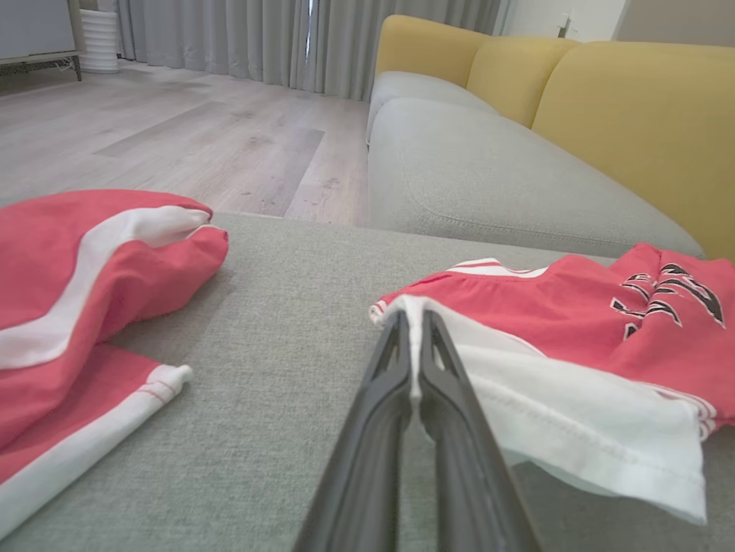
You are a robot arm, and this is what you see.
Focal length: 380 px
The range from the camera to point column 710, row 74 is 68cm.
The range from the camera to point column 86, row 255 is 19cm.
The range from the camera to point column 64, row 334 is 17cm.
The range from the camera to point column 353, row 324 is 22cm.
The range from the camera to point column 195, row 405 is 17cm.
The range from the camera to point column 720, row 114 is 63cm.
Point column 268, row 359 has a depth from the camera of 19cm.
